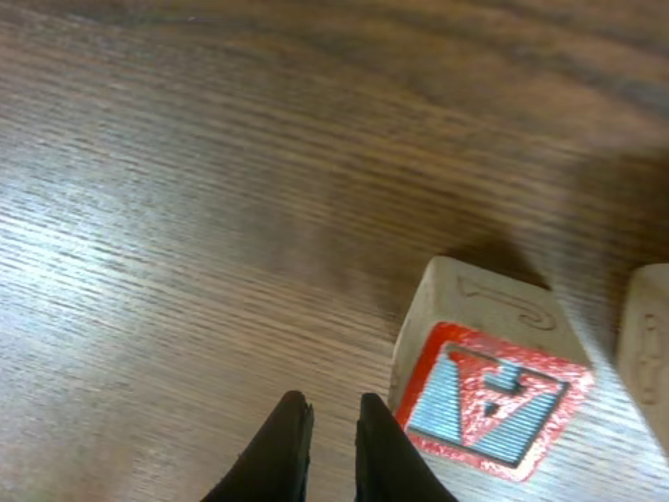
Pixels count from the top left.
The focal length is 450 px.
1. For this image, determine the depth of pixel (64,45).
0.104 m
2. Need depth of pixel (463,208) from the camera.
0.102 m
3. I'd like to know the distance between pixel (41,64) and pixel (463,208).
0.106 m
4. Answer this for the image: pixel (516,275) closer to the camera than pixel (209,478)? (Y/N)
Y
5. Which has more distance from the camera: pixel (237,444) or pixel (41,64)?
pixel (237,444)
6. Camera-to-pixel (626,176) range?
0.093 m
